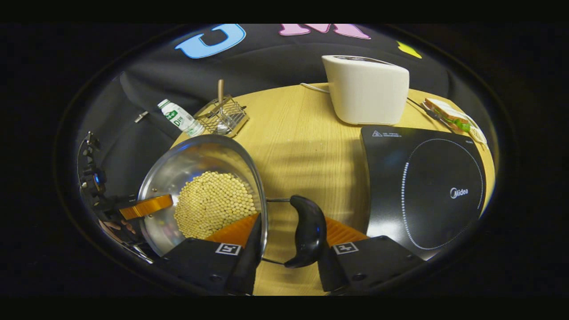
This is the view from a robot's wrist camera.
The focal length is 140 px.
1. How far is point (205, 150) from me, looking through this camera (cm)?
18.6 centimetres
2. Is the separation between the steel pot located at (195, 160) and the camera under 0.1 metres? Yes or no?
No
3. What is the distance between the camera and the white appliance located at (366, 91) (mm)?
129 millimetres
